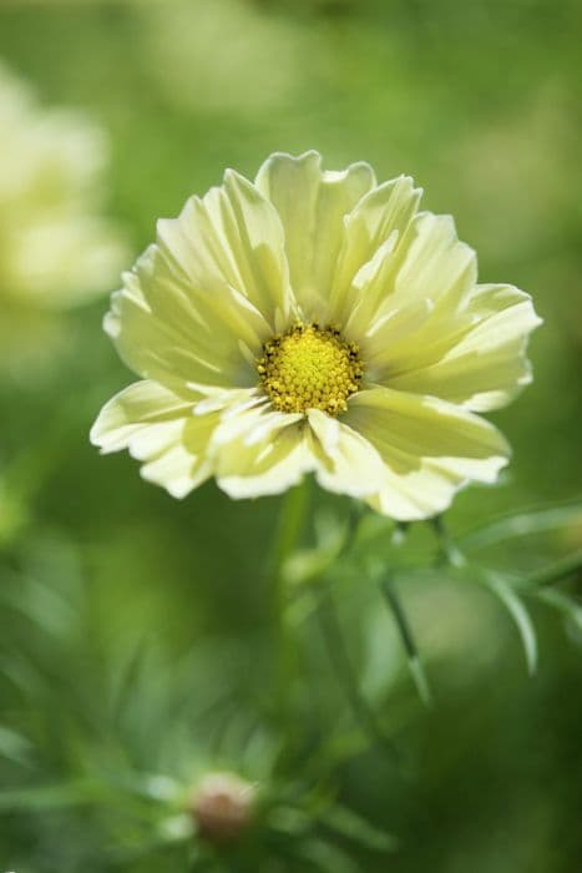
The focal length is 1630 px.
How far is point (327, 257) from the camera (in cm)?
24.4
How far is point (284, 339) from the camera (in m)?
0.252
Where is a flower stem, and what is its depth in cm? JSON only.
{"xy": [279, 598], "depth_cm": 27.2}
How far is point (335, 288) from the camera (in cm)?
24.6
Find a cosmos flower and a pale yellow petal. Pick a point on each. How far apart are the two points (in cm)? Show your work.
Cosmos flower: at (315, 343), depth ≈ 25.1 cm
Pale yellow petal: at (313, 220), depth ≈ 24.2 cm
Difference across the image ≈ 1.8 cm
Depth difference = 25.1 − 24.2 = 0.9 cm
Distance = √(difference across the image² + depth difference²) = √(1.8² + 0.9²) = 2.0 cm
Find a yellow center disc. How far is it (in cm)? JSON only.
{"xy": [310, 369], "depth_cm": 24.8}
